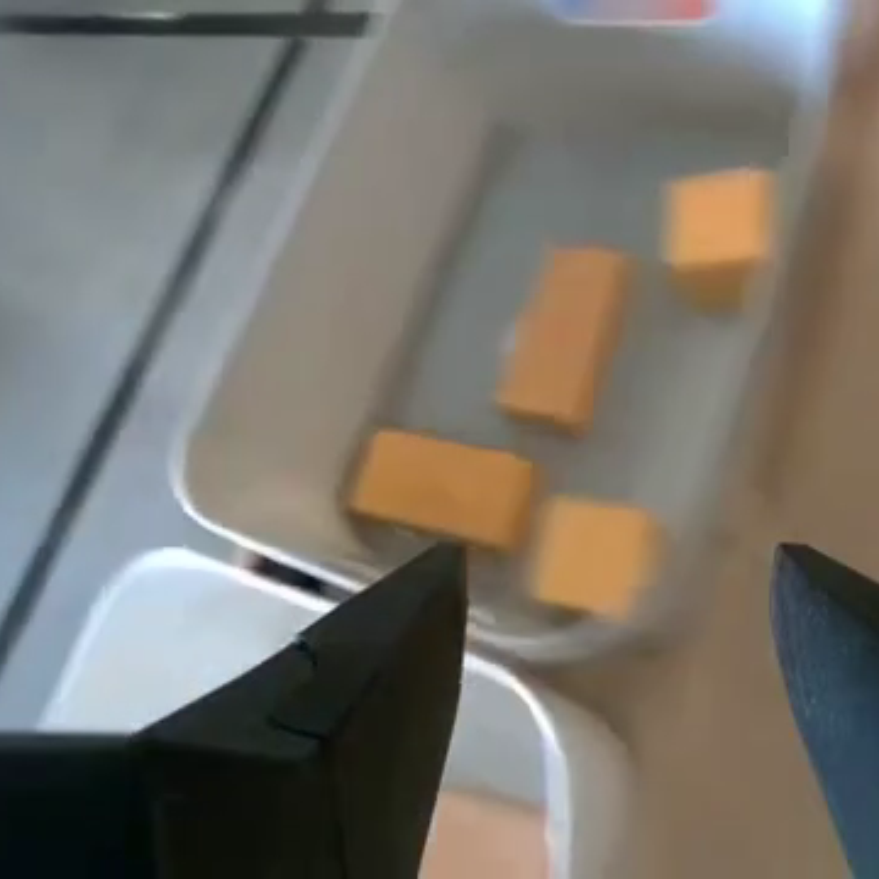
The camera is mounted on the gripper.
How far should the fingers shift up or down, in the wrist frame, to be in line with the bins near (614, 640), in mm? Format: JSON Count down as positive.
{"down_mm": 76}

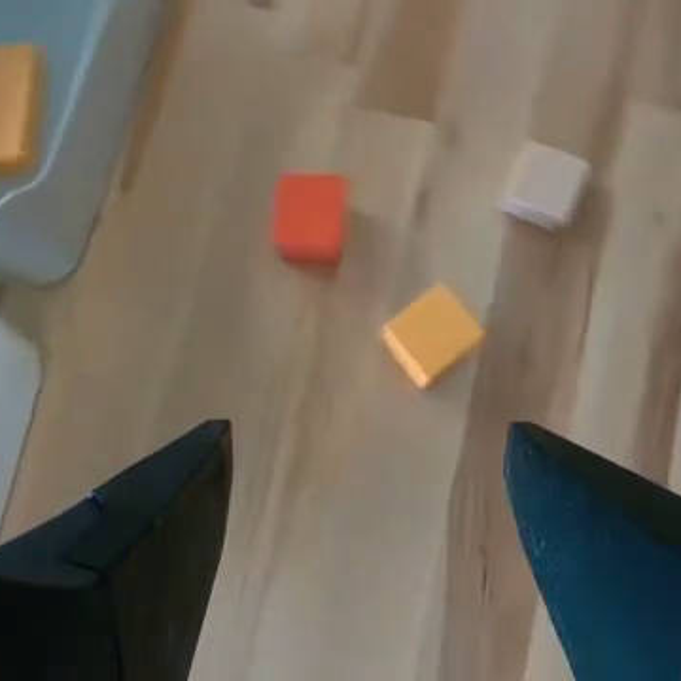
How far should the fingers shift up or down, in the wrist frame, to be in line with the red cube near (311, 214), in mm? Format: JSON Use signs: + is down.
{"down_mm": -19}

